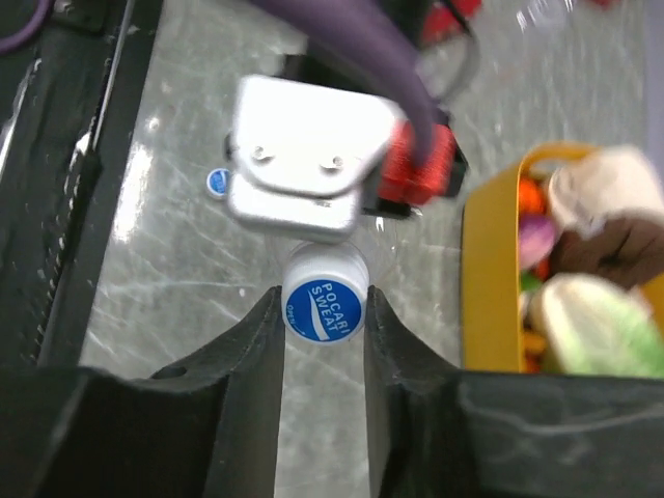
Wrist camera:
Give me the width of the bottle cap at (326,277), please. Use centimetres.

2.6

Is it the yellow tub at (492,326) or the bottle cap at (326,277) that's closer to the camera?

bottle cap

